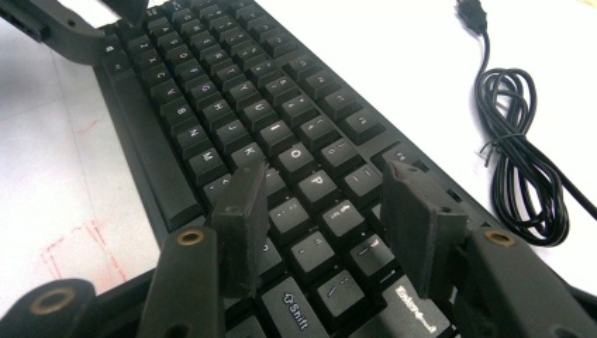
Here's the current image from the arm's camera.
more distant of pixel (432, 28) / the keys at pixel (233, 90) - Pixel (432, 28)
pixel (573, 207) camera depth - 6.0 in
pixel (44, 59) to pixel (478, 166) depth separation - 2.6 in
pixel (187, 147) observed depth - 6.2 in
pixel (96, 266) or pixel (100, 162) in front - Pixel (96, 266)
